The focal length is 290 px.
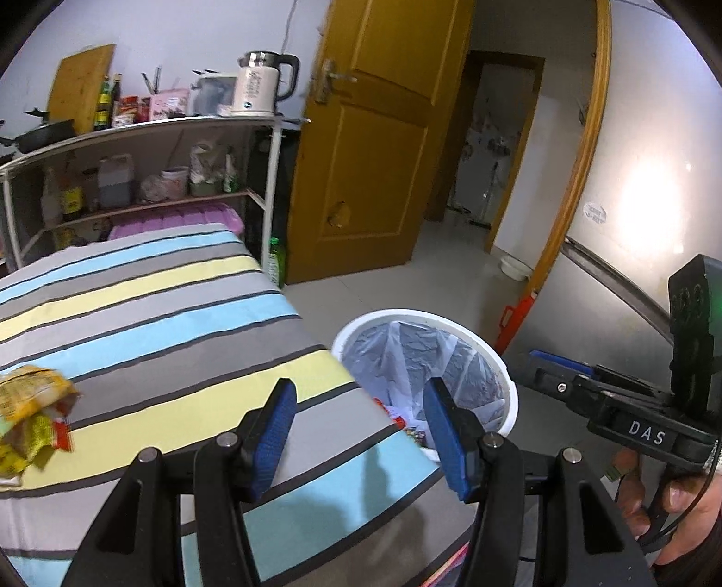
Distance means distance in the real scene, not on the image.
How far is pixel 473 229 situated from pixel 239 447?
335.9 centimetres

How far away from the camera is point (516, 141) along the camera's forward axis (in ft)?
9.080

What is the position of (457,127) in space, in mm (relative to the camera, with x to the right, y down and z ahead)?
(968, -1689, 2405)

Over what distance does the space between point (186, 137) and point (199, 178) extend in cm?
25.4

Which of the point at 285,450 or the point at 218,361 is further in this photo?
the point at 218,361

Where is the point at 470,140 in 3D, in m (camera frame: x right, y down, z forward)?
(1.197, -1.690, 2.648)

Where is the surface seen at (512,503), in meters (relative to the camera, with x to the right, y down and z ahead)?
(0.036, 0.049, 0.047)

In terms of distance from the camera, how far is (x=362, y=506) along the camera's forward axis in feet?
0.468

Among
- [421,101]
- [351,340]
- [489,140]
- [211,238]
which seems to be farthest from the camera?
[489,140]

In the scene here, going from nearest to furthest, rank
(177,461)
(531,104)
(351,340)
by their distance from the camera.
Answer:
(177,461)
(351,340)
(531,104)

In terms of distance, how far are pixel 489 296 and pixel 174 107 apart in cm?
186.4

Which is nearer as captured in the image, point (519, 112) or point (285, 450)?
point (285, 450)

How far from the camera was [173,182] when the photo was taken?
88.9 cm

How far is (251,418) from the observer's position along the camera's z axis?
8.5cm

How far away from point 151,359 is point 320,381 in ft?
0.511

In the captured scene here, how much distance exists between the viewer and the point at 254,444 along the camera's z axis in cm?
7.1

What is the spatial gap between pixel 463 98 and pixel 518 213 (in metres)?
1.307

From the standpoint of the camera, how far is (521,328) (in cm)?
63.4

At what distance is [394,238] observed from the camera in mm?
1537

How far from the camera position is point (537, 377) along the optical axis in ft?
0.436

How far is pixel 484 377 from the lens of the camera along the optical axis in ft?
1.224

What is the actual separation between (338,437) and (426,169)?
1482 millimetres

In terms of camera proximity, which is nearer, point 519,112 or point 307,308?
point 307,308
